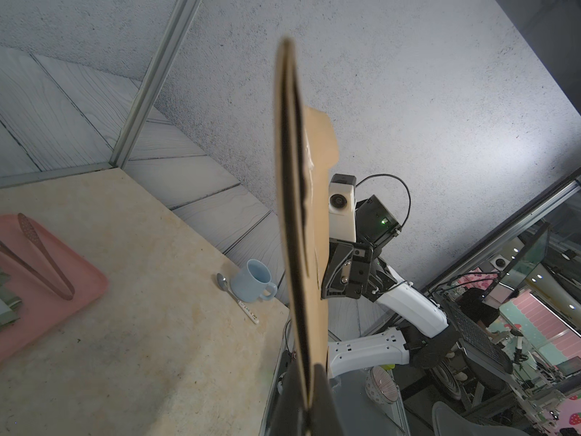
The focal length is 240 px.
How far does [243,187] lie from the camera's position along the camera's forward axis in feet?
2.63

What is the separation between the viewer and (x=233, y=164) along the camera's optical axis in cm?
79.1

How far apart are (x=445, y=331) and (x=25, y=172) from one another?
3.186 feet

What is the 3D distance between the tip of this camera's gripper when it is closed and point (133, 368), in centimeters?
48.6

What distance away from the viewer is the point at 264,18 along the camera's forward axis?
2.156ft

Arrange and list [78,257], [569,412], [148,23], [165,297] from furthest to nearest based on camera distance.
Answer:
[569,412]
[148,23]
[165,297]
[78,257]

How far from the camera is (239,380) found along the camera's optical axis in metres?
0.55

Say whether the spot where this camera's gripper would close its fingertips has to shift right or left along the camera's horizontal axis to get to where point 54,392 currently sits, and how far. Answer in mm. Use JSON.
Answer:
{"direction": "left", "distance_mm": 347}

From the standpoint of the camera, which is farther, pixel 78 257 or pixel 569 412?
pixel 569 412

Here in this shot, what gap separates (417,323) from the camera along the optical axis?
19.07 inches

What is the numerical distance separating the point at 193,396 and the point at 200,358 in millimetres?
74

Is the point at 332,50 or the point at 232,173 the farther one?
the point at 232,173

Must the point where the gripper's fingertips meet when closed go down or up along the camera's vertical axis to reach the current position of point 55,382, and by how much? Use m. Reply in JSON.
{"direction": "down", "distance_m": 0.172}

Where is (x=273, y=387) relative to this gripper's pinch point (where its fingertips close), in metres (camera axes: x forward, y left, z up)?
(0.496, 0.045, -0.340)

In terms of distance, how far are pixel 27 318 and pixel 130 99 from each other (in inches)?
22.02

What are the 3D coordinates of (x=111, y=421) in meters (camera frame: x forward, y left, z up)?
(0.368, 0.275, -0.293)

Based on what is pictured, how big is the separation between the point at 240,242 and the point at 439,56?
2.457 ft

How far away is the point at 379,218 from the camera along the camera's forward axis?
0.37 m

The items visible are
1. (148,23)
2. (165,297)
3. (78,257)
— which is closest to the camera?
(78,257)

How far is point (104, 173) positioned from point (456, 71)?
0.97 metres

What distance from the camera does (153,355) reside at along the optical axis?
1.538 feet

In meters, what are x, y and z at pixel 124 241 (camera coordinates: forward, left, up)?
(0.607, 0.404, -0.056)

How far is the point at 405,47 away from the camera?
0.61 meters

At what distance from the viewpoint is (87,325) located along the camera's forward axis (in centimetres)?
43.7

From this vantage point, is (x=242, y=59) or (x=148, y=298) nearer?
(x=148, y=298)

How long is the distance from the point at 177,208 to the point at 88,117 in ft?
1.03

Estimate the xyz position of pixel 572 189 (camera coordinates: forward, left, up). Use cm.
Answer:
(60.1, -72.6, 7.1)
